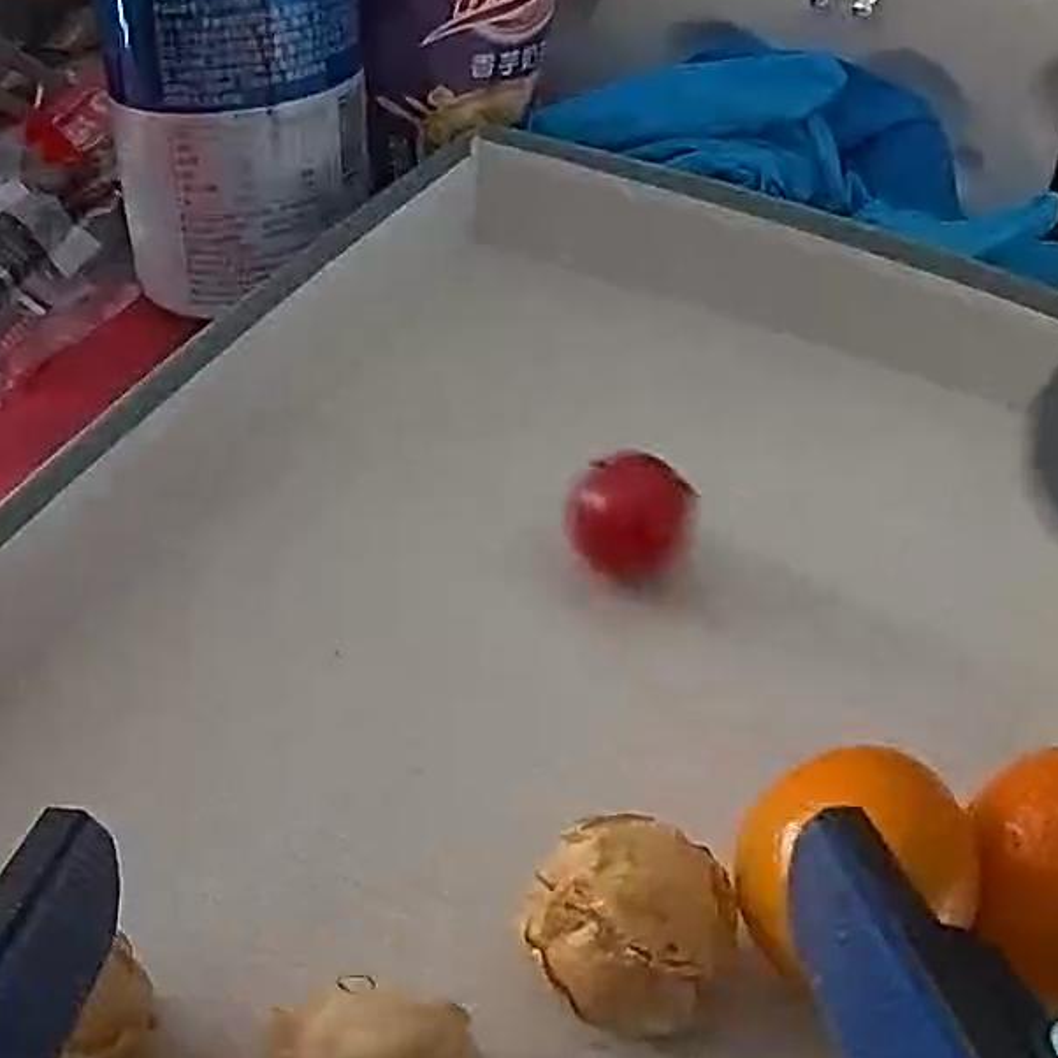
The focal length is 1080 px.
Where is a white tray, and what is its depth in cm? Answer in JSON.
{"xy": [285, 624], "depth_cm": 19.0}
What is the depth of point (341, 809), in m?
0.163
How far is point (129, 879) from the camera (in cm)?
15.3
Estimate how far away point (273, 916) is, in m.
0.149
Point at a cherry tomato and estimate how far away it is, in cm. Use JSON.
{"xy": [628, 514], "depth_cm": 19.0}
